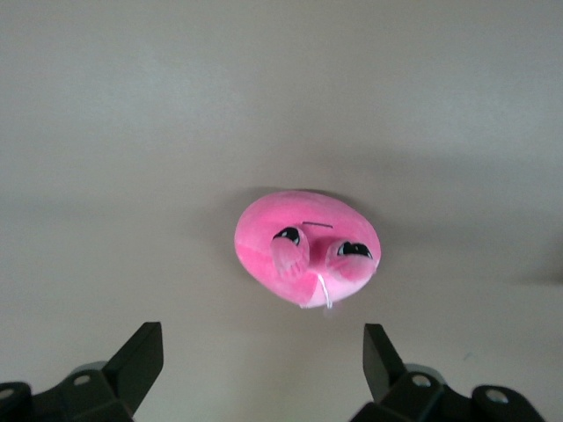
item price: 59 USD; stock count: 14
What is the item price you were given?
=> 59 USD
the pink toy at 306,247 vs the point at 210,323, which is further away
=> The point at 210,323, it's more distant.
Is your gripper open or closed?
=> Open
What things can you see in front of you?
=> A pink plush toy with a face, and two black gripper fingers
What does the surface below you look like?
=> A plain, light grey surface
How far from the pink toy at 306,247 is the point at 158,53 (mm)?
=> Approximately 337 mm.
